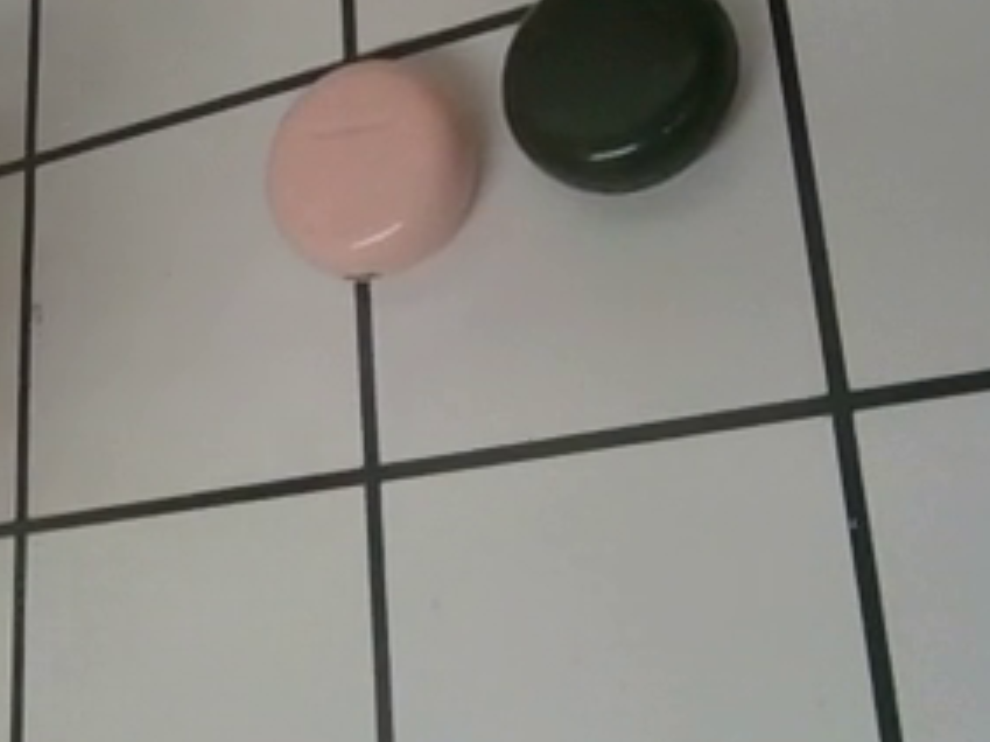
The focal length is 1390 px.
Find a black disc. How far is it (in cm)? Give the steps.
Location: (620, 75)
Endpoints: (505, 77), (736, 77)
Size in pixels = 736 - 505 = 231 px
Real size ~ 4.7 cm
Depth = focal length * real size / size in pixels = 1390 * 4.7 / 231 = 28.3 cm
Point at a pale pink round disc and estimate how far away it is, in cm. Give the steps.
Location: (372, 162)
Endpoints: (281, 230), (453, 116)
Size in pixels = sqrt((453 - 281)**2 + (230 - 116)**2) = 206 px
Real size ~ 4.6 cm
Depth = focal length * real size / size in pixels = 1390 * 4.6 / 206 = 31.0 cm
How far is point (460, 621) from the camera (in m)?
0.286
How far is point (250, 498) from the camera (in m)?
0.318
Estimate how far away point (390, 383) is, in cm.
30.8
